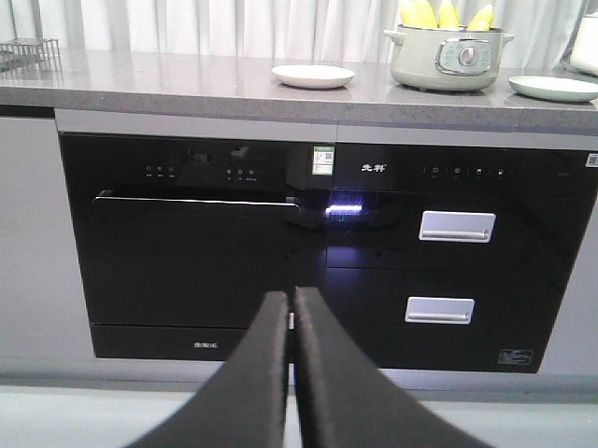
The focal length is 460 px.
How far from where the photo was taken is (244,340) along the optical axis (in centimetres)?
8.8

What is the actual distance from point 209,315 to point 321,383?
112.6 centimetres

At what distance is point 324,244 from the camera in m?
1.075

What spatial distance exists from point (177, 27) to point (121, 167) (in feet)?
2.227

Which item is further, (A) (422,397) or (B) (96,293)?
(A) (422,397)

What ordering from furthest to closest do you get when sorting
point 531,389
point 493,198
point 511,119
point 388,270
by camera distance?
point 531,389
point 388,270
point 493,198
point 511,119

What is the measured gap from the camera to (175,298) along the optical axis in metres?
1.128

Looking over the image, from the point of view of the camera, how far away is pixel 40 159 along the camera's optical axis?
0.980 m

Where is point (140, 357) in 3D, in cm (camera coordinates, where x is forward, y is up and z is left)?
(120.7, -40.4, 38.9)

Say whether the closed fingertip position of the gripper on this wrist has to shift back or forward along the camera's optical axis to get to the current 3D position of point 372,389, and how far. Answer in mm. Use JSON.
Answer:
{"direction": "back", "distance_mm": 48}

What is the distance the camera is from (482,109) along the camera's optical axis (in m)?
0.933

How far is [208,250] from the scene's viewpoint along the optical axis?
107.4cm

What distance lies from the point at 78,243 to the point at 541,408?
4.165 feet

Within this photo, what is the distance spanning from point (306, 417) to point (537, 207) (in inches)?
43.26

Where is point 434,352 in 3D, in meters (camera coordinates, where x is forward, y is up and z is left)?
(1.212, -0.390, -0.374)

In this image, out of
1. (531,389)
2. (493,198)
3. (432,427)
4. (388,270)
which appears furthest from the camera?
(531,389)

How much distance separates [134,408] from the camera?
3.936ft

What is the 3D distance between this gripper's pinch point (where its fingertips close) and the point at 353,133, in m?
0.877

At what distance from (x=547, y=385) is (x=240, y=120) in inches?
42.70

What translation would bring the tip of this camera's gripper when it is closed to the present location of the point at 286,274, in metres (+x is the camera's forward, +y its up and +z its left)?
(0.986, -0.143, 0.009)

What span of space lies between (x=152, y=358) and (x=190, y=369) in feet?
0.331

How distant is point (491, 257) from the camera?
1093mm

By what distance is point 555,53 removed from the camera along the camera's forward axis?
149.3 centimetres

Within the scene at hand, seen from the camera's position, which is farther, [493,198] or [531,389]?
[531,389]

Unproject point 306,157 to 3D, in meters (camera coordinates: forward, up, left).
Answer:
(0.992, 0.098, -0.034)

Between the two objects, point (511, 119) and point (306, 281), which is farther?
point (306, 281)

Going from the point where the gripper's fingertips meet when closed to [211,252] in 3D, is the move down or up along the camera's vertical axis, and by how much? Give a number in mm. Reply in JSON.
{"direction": "down", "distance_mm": 86}
